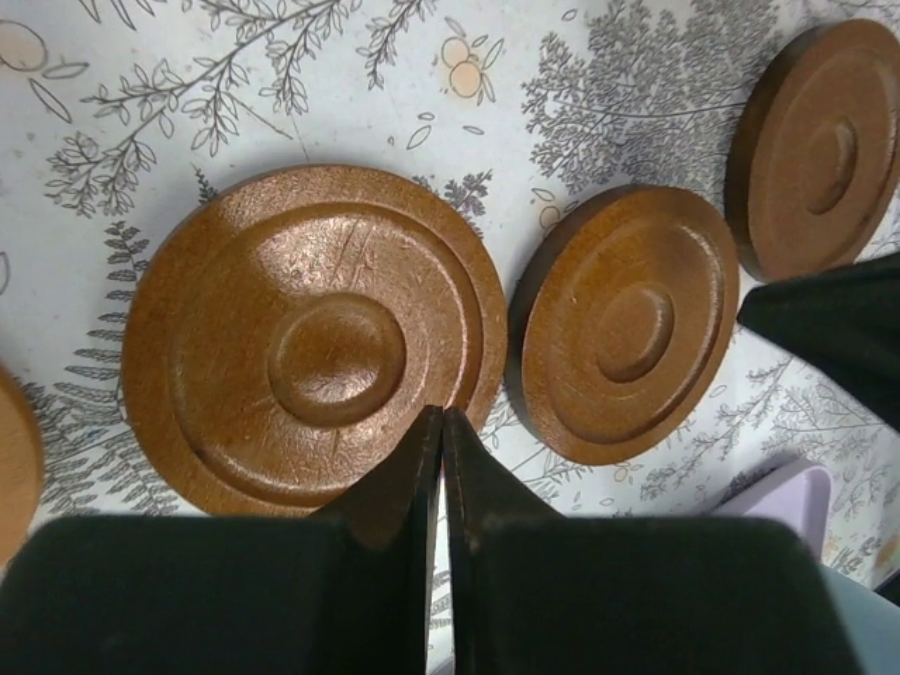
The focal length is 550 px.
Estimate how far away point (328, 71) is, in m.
0.139
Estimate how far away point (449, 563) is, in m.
0.044
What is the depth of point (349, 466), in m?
0.166
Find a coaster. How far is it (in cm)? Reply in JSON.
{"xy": [326, 303], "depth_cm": 15.1}
